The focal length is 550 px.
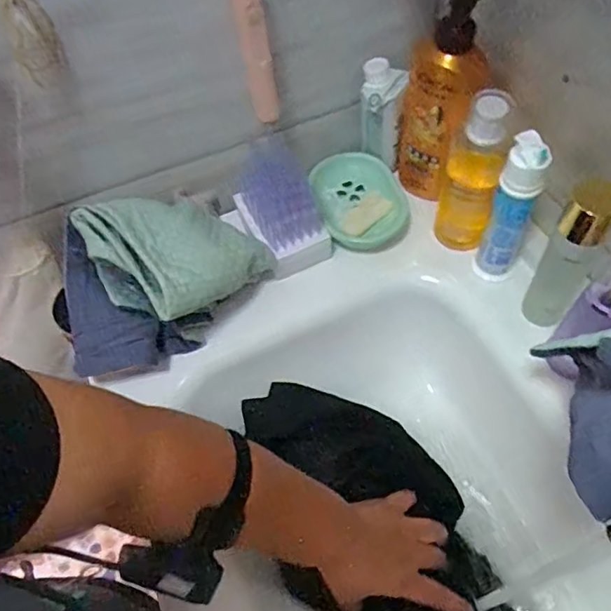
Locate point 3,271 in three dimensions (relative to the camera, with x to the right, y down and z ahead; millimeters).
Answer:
(-297, -34, 555)

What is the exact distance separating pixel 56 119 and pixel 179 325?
0.738ft

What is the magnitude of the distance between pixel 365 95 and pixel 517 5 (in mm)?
186

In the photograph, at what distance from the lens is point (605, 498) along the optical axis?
0.989 feet

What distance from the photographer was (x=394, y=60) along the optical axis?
57.7 centimetres

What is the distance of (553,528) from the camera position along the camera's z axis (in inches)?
22.14

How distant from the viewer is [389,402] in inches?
24.68

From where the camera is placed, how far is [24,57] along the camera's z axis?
47.4 cm

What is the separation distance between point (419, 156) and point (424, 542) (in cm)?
40.2

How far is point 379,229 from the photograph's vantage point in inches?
24.30

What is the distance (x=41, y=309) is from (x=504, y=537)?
0.545m

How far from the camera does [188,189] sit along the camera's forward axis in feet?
2.126

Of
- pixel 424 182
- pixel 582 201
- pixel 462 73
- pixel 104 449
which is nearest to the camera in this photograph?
pixel 104 449

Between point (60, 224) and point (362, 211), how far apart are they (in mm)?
332

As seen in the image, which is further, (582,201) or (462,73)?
(462,73)

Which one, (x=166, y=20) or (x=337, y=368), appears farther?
(x=337, y=368)

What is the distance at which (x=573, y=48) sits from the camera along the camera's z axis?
1.506 feet

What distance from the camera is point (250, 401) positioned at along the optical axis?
1.958 ft

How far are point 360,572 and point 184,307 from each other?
277 millimetres

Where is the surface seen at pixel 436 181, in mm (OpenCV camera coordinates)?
(150, -141, 624)

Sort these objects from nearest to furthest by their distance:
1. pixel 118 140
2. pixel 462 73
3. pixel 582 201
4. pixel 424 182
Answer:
pixel 582 201 → pixel 462 73 → pixel 118 140 → pixel 424 182

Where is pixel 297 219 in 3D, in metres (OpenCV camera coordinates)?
(-0.008, -0.090, 0.581)

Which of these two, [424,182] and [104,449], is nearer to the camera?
[104,449]
